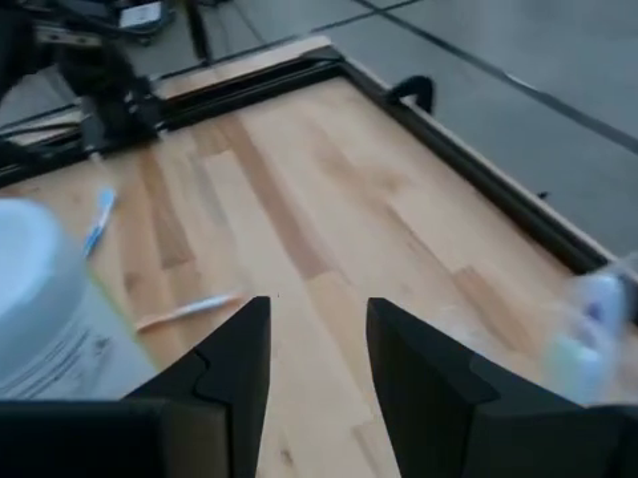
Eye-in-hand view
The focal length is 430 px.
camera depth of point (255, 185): 54.7 centimeters
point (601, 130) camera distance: 199.4 centimeters
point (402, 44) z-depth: 277.5 centimeters
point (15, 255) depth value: 18.8 centimeters
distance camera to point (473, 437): 5.9 centimeters
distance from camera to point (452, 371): 6.9 centimeters
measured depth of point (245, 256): 46.4 centimeters
